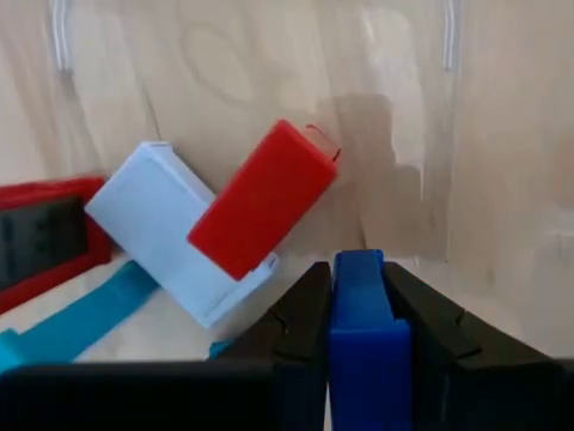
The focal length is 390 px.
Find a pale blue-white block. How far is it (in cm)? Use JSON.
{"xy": [169, 230], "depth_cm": 13.3}
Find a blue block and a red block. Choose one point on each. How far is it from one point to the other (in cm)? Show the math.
Blue block: at (358, 314), depth ≈ 7.6 cm
Red block: at (261, 196), depth ≈ 8.2 cm
Difference across the image ≈ 3.1 cm
Depth difference = 8.2 − 7.6 = 0.6 cm
Distance = √(difference across the image² + depth difference²) = √(3.1² + 0.6²) = 3.2 cm
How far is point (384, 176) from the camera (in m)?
0.145
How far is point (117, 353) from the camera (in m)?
0.166
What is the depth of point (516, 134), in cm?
13.9
